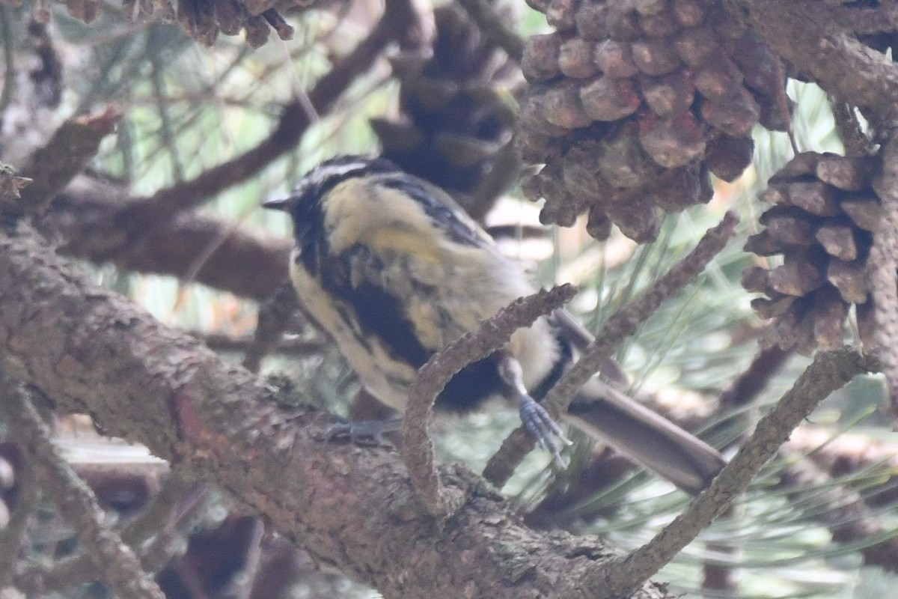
The width across the thin twig at column 610, row 344 works out to 0.006 metres.
Between the thin twig at column 610, row 344 and the pine cone at column 816, row 251, the distance is 0.077 metres.
Based on the photo, the length of the pine cone at column 816, row 251 is estimated at 0.047 metres.
